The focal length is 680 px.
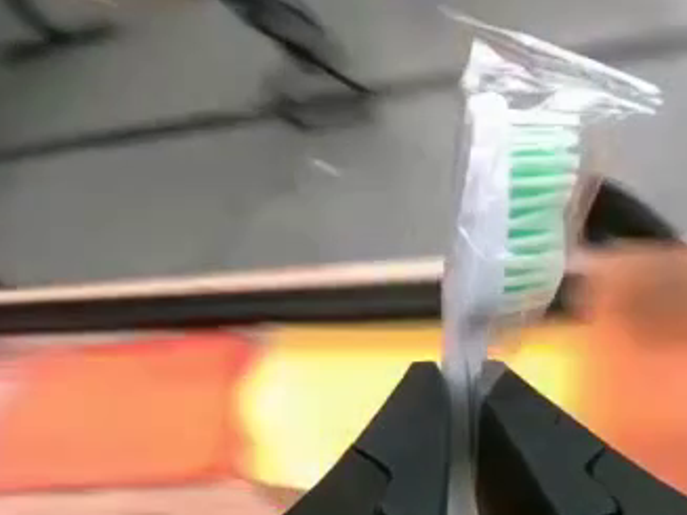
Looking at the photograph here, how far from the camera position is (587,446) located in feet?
0.236

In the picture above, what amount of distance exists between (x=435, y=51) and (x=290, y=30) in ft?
1.476

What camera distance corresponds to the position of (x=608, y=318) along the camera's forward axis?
0.986 feet

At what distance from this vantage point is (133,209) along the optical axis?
86.69 inches

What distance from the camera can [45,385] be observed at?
48.6 cm

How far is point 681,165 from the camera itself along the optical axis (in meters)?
1.356

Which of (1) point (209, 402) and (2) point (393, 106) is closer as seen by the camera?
(1) point (209, 402)

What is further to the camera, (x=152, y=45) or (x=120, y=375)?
(x=152, y=45)

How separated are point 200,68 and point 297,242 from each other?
1.153m

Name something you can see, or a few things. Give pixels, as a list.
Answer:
- wrapped green toothbrush (515,186)

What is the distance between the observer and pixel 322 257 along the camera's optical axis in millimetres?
1700

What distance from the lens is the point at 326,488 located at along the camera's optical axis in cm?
6.5

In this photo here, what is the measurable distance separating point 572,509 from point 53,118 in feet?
10.147

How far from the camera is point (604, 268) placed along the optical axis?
0.283 meters

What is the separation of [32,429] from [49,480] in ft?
0.155

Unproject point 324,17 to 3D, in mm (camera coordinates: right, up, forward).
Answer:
(-62, 856, 2456)

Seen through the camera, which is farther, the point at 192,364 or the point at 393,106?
the point at 393,106

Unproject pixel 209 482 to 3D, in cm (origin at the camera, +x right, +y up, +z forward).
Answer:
(-7.4, -12.5, 38.3)
